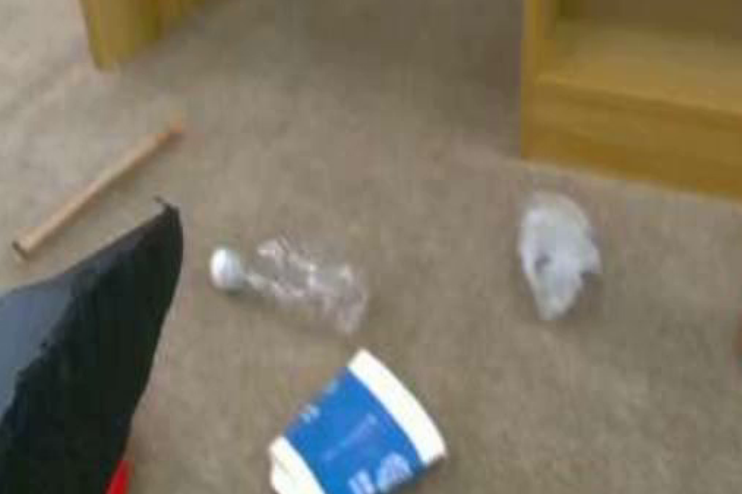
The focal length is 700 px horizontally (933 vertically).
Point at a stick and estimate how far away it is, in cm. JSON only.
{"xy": [28, 243], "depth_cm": 79.8}
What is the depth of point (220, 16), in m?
1.224
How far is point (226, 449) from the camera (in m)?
0.613
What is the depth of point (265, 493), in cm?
58.1
